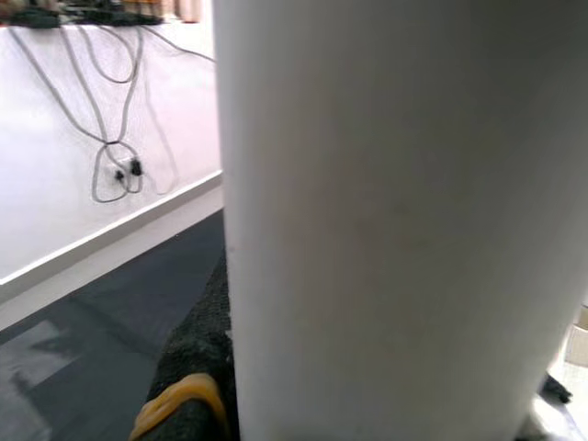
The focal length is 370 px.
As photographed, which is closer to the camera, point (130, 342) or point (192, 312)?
point (192, 312)

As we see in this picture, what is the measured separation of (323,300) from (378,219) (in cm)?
1.4

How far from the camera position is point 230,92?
49 millimetres

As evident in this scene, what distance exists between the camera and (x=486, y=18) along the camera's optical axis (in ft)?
0.126

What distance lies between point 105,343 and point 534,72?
0.330 meters

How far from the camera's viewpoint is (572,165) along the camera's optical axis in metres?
0.043

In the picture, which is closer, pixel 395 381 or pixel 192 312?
pixel 395 381

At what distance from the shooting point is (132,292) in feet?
1.123

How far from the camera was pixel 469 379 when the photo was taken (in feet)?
0.175

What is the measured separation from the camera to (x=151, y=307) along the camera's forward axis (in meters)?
0.326

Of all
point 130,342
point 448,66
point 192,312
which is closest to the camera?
point 448,66

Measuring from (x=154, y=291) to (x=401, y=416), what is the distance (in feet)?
1.059

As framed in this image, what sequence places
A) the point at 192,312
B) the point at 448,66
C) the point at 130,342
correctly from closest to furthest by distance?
the point at 448,66 < the point at 192,312 < the point at 130,342

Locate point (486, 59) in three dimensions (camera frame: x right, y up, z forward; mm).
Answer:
(21, 17, 40)

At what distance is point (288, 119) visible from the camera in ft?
0.150

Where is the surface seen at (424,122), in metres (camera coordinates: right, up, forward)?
(0.015, 0.011, 0.043)

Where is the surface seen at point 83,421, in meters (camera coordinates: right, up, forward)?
(-0.138, -0.133, 0.240)

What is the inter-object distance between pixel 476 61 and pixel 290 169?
0.079 ft

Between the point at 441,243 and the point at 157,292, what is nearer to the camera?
the point at 441,243

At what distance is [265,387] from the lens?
2.38 inches

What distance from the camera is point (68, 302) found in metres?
0.329

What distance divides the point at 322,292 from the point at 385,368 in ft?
0.050

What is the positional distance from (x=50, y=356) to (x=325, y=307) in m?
0.313
